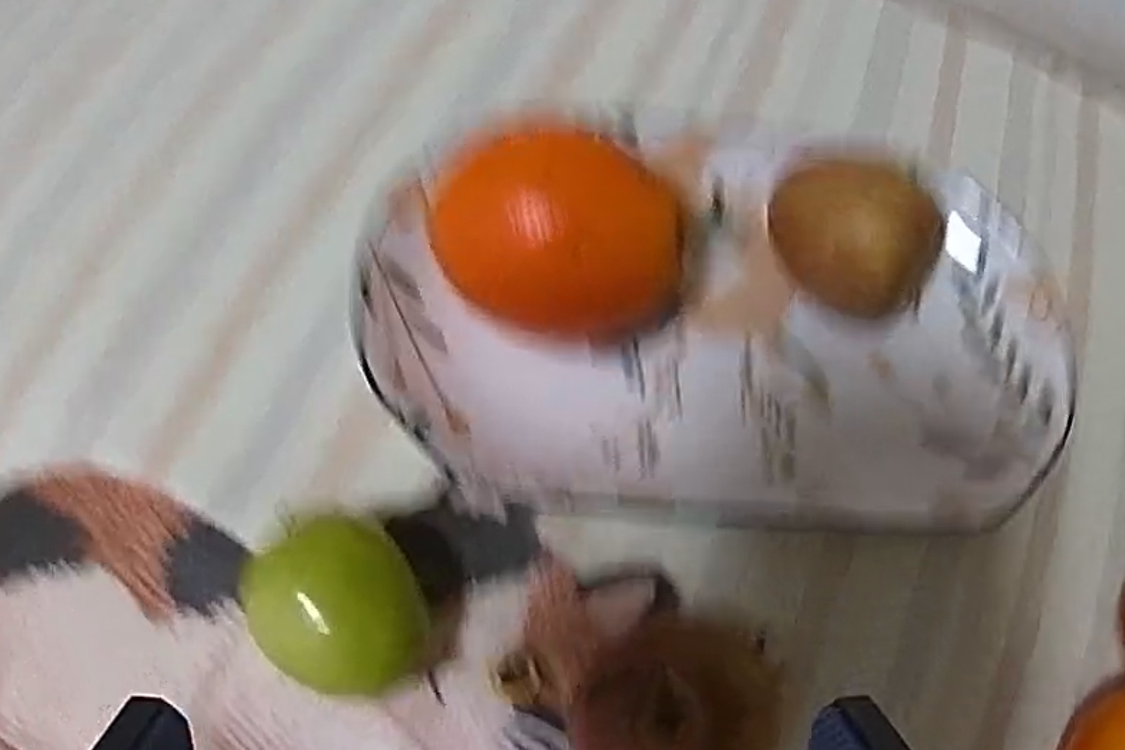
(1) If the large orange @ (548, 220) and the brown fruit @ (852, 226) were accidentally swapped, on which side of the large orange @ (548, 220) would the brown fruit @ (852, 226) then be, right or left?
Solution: Left.
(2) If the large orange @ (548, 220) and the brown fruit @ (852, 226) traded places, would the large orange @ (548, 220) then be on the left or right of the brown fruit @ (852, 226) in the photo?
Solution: Right.
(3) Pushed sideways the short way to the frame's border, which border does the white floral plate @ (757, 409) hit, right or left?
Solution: Right.
